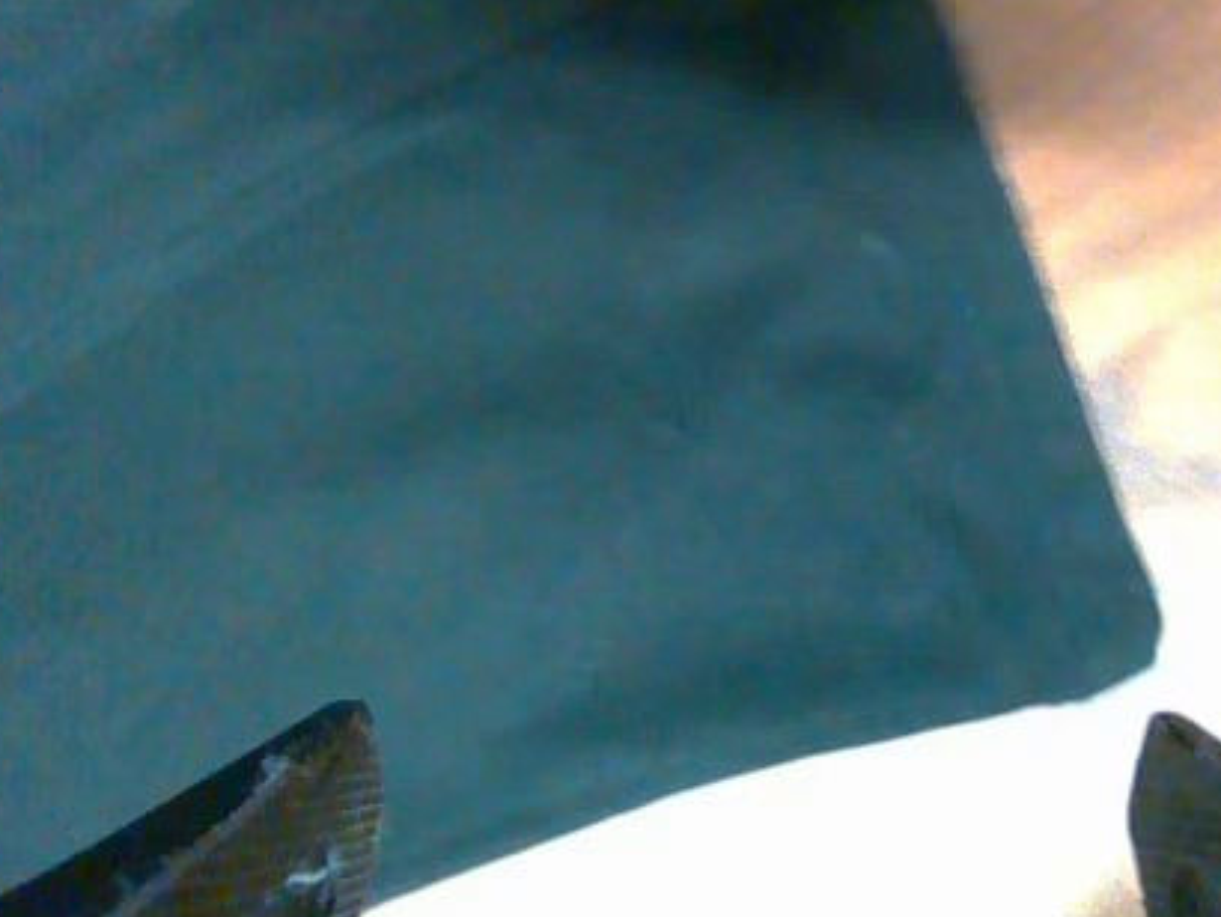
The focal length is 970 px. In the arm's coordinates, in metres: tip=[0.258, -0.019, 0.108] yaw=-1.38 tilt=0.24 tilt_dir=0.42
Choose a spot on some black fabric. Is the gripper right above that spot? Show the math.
Black fabric: pixel (439, 352)
Going straight down, the gripper lands at: (788, 486)
Gap right in the picture: about -0.075 m
Gap up in the picture: about 0.029 m
Picture right, in the arm's axes = (cos(yaw), sin(yaw)) = (cos(-1.38), sin(-1.38)) = (0.190, -0.982)
Picture up, in the arm's axes = (-sin(yaw), cos(yaw)) = (0.982, 0.190)
Move = gap right * picture right + gap up * picture up = -0.075 * (0.190, -0.982) + 0.029 * (0.982, 0.190) = (0.014, 0.079) m
New position = tip + move = (0.258, -0.019) + (0.014, 0.079) = (0.272, 0.060) m
Length of the move = sqrt(0.014^2 + 0.079^2) = 0.080 m
Lined up (within 0.02 m)? 0.080 >= 0.02, so no
